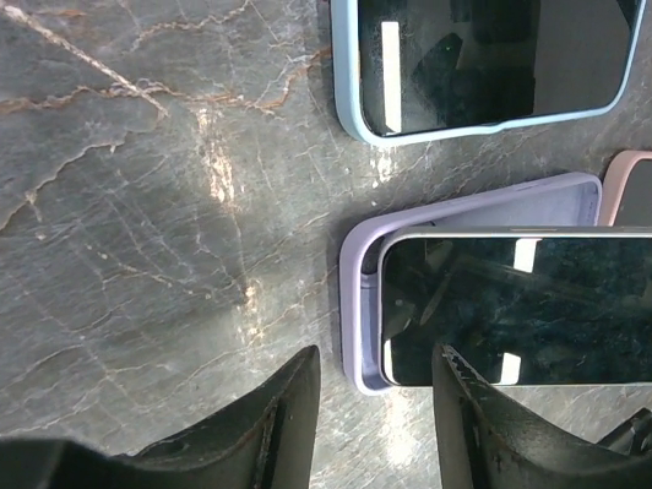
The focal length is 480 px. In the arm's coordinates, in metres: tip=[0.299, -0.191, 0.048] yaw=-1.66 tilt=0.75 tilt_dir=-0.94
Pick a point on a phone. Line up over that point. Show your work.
Phone: at (554, 307)
Where the gripper would land: (312, 310)
Gap right in the image ≈ 0.074 m
Gap up in the image ≈ 0.001 m
Image right, in the arm's axes = (cos(yaw), sin(yaw)) = (cos(-1.66), sin(-1.66)) = (-0.089, -0.996)
Image up, in the arm's axes = (-sin(yaw), cos(yaw)) = (0.996, -0.089)
Move = gap right · image right + gap up · image up = 0.074 · (-0.089, -0.996) + 0.001 · (0.996, -0.089) = (-0.006, -0.074) m
Goal = tip + move = (0.299, -0.191) + (-0.006, -0.074) = (0.293, -0.265) m
Distance to move = √((-0.006)² + (-0.074)²) = 0.074 m
Lined up before the move (within 0.02 m)? 0.074 ≥ 0.02, so no
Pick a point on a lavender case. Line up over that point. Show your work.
Lavender case: at (563, 201)
Where the gripper would land: (312, 310)
Gap right in the image ≈ 0.139 m
Gap up in the image ≈ 0.024 m
Image right, in the arm's axes = (cos(yaw), sin(yaw)) = (cos(-1.66), sin(-1.66)) = (-0.089, -0.996)
Image up, in the arm's axes = (-sin(yaw), cos(yaw)) = (0.996, -0.089)
Move = gap right · image right + gap up · image up = 0.139 · (-0.089, -0.996) + 0.024 · (0.996, -0.089) = (0.012, -0.141) m
Goal = tip + move = (0.299, -0.191) + (0.012, -0.141) = (0.311, -0.332) m
Distance to move = √(0.012² + (-0.141)²) = 0.142 m
Lined up before the move (within 0.02 m)? 0.142 ≥ 0.02, so no
